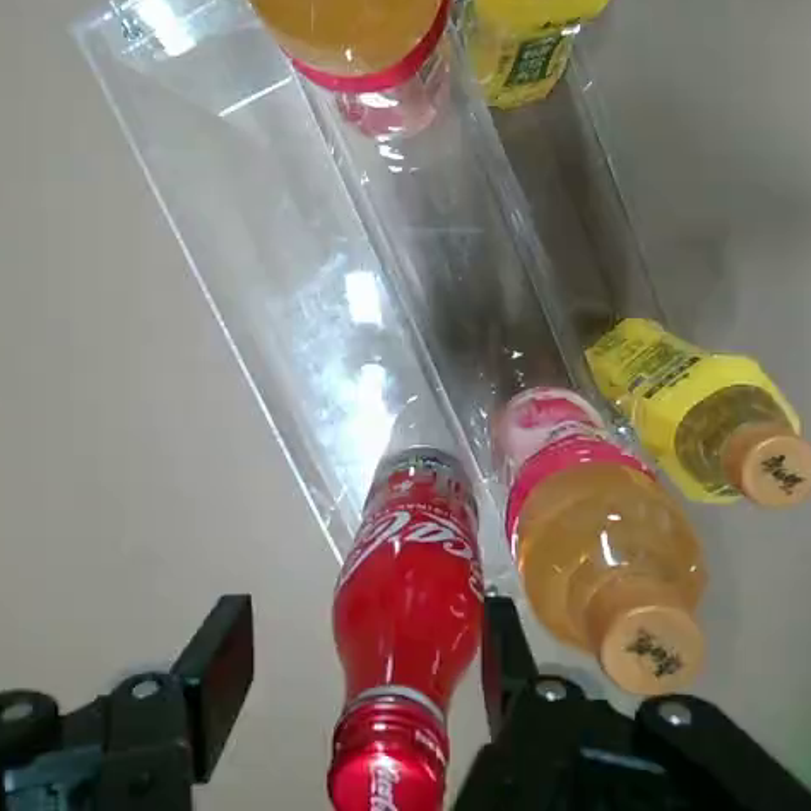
[request] Look at the pale cap @ <651, 647>: is the red cap @ <389, 775> to its left or its right in the photo?
[reply] Left.
[request] Does the red cap @ <389, 775> need to move down or up in the image so that it reaches the pale cap @ <651, 647>?
[reply] Up.
